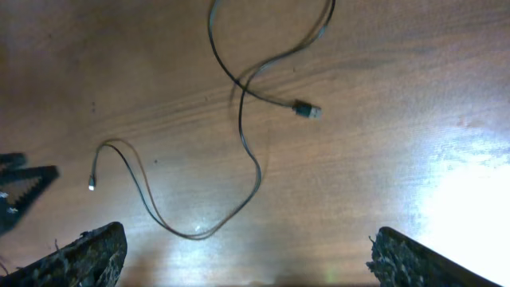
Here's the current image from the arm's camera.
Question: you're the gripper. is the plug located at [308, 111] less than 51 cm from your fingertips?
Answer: yes

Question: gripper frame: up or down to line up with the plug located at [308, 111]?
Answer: down

